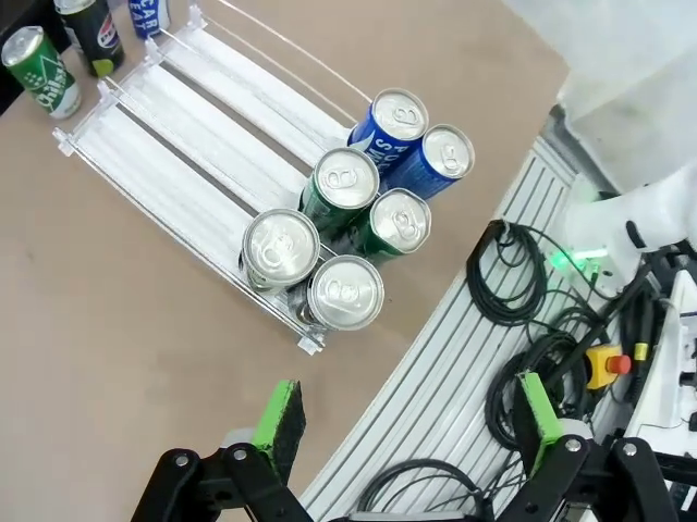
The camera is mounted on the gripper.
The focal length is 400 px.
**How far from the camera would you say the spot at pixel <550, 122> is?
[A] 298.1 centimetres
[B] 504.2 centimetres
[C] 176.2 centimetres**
C

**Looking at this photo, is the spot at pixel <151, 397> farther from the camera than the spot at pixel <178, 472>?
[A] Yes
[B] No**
A

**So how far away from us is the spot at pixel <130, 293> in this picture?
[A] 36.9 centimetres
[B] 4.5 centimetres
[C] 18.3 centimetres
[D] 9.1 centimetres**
A

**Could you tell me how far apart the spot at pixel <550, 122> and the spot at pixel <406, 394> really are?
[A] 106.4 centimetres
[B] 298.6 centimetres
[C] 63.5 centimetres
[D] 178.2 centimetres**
D

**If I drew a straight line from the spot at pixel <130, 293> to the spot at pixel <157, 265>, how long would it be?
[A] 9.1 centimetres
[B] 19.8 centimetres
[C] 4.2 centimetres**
C

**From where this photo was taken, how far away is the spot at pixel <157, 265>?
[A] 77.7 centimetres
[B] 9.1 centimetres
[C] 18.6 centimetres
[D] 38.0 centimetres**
D

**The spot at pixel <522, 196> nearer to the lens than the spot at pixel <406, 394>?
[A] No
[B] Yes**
A

